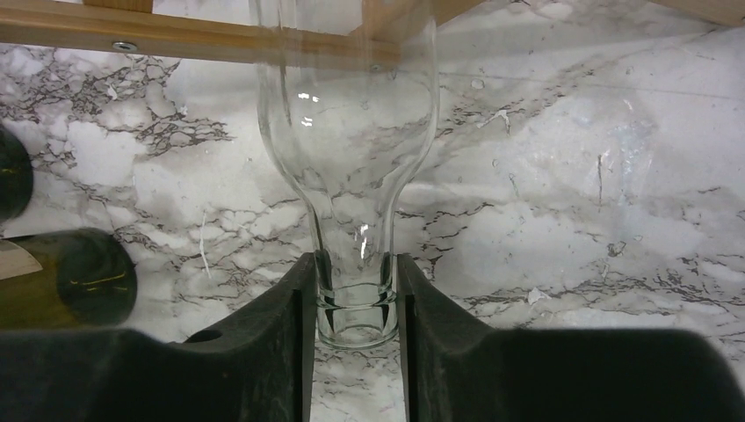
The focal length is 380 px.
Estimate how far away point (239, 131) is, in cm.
22.2
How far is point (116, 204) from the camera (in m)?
0.25
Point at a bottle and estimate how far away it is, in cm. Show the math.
Location: (19, 182)
Edges: (16, 137), (16, 215)
Size in the image = 215 - 137 = 78 px
Physical size: about 5.5 cm
Depth = focal length * physical size / size in the image = 380 * 5.5 / 78 = 26.8 cm
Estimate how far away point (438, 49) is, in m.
0.19
